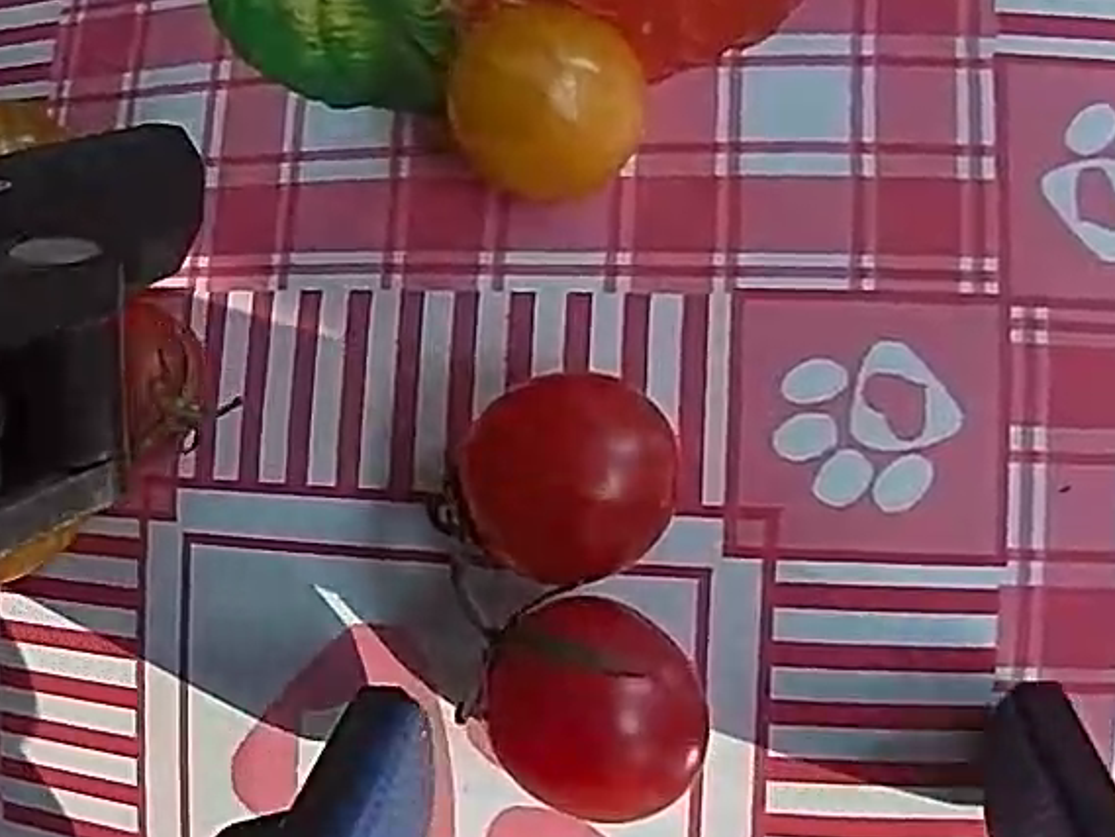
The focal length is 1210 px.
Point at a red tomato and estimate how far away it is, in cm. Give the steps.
Pixel: (596, 720)
Opposite edges: (486, 668), (703, 746)
Size in pixels = sqrt((703 - 486)^2 + (746 - 668)^2) = 231 px
True size: about 2.3 cm
Distance = focal length * true size / size in pixels = 1210 * 2.3 / 231 = 12.0 cm
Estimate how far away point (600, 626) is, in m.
0.12
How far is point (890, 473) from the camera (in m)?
0.13
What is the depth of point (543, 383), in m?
0.12
